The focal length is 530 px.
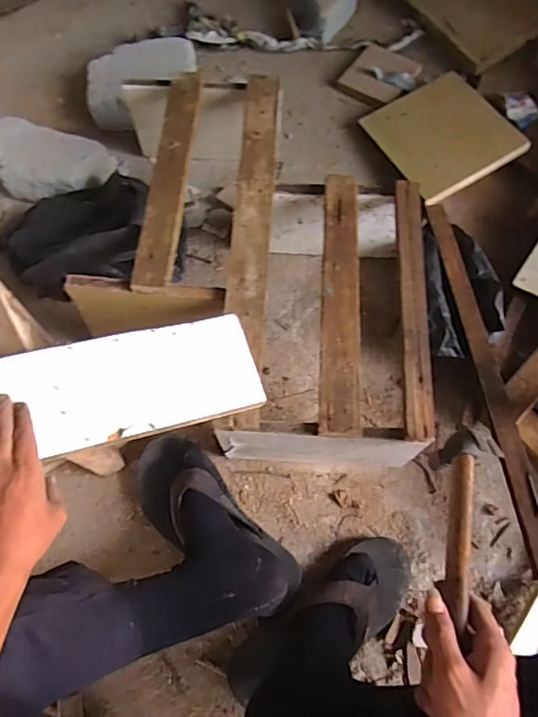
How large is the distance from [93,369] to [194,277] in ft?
1.125

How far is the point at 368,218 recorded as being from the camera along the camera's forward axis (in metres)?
0.776

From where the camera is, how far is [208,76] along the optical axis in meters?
1.051

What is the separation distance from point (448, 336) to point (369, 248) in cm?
20.3

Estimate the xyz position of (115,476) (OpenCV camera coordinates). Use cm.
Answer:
(-21.4, 16.5, 73.9)

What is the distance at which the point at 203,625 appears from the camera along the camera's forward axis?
1.834ft

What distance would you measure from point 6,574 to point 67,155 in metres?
0.682

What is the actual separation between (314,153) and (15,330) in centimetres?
61.2

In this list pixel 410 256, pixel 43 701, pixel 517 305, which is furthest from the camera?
pixel 517 305

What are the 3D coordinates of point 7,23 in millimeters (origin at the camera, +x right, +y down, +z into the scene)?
(-535, -686, 1082)

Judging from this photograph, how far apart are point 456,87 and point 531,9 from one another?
31.4 cm

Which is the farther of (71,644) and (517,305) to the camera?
(517,305)

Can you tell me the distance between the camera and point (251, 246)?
2.250 ft

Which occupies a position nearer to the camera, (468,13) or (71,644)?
(71,644)

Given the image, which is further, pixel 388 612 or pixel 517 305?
pixel 517 305

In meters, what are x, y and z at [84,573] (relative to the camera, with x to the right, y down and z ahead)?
(-0.199, 0.231, 0.570)

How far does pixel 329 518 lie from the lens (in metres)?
0.715

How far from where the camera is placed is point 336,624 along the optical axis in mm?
621

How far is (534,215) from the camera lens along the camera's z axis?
32.41 inches

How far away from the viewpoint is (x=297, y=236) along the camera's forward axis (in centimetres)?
84.3

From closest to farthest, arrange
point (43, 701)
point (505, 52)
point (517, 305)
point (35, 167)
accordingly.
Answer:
point (43, 701)
point (517, 305)
point (35, 167)
point (505, 52)

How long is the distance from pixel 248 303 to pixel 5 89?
0.761 m

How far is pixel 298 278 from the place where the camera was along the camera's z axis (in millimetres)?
859
